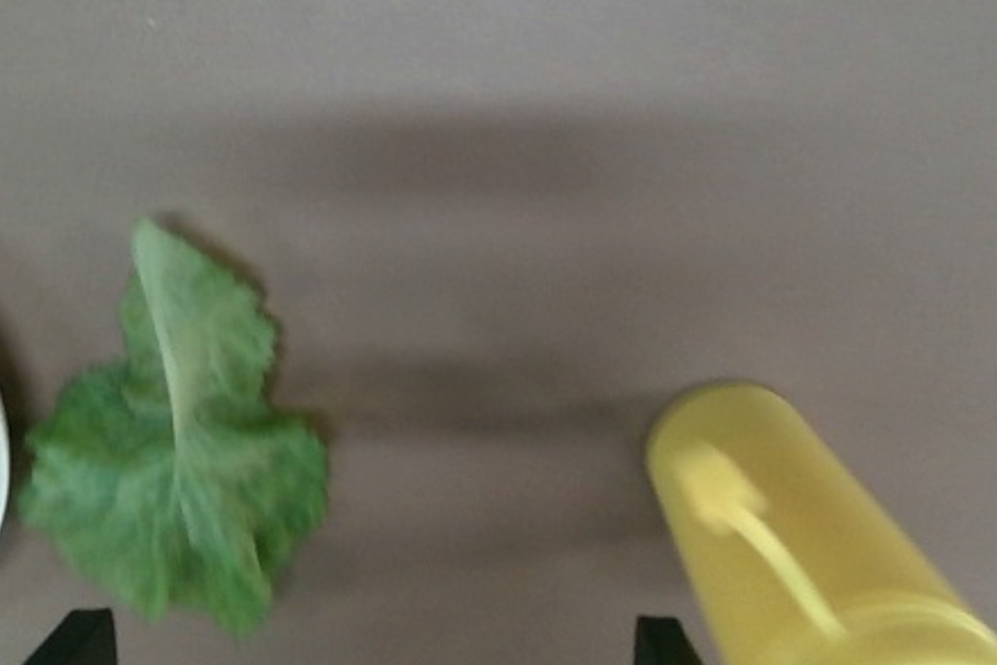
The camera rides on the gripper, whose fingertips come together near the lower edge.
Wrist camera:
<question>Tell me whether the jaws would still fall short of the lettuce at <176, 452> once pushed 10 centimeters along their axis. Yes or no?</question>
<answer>yes</answer>
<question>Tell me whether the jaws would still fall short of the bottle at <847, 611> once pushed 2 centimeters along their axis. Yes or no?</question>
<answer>yes</answer>
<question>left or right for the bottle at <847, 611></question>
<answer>right</answer>
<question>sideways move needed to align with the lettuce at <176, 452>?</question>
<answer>left by 0.089 meters</answer>
